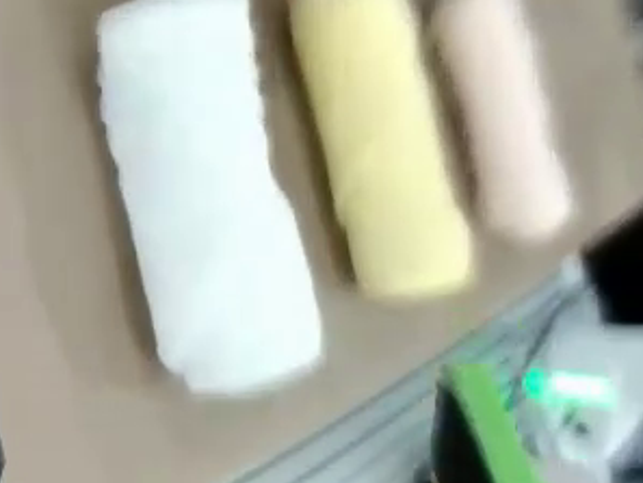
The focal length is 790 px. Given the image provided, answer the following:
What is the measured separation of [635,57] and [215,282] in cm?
84.6

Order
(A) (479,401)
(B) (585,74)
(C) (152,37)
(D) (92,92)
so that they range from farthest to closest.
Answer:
(B) (585,74), (D) (92,92), (C) (152,37), (A) (479,401)

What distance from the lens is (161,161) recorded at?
0.376m

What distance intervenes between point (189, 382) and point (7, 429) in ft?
0.318

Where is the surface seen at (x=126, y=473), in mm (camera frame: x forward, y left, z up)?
(402, 102, -127)

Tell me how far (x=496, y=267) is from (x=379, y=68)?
0.857 feet

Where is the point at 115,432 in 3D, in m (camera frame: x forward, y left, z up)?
(0.400, 0.107, -0.103)

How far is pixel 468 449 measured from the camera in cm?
12.7

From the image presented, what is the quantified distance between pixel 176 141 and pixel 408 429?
52.8 cm

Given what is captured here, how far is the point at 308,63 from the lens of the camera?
0.502m

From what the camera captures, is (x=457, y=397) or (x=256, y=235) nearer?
(x=457, y=397)

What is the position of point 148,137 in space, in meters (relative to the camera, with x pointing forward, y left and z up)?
(0.377, 0.085, 0.051)

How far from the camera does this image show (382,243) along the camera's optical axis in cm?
50.1

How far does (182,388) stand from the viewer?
1.420 feet

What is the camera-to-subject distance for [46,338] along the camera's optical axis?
375 mm

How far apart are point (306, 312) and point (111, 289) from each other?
4.09 inches

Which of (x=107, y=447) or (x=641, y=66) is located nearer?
(x=107, y=447)

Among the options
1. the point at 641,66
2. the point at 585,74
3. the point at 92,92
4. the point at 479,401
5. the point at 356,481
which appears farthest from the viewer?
the point at 641,66

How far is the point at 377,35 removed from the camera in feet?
1.579

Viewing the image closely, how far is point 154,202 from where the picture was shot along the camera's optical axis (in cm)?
38.1

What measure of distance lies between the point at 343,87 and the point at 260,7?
3.18 inches

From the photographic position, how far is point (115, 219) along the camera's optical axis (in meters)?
0.410

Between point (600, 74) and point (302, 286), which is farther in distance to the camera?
point (600, 74)
